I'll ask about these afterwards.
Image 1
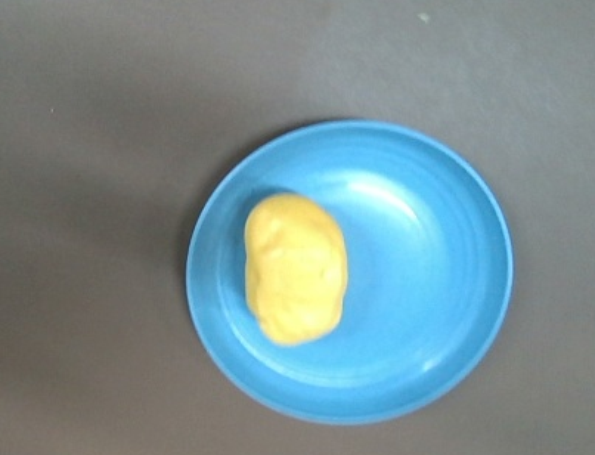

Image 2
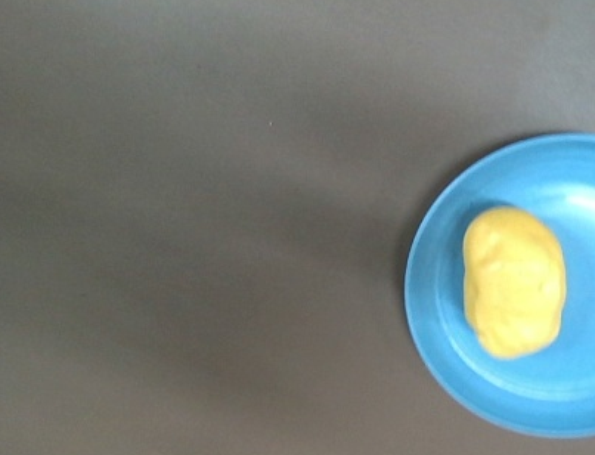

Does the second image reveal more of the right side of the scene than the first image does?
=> No
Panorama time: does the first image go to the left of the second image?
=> No
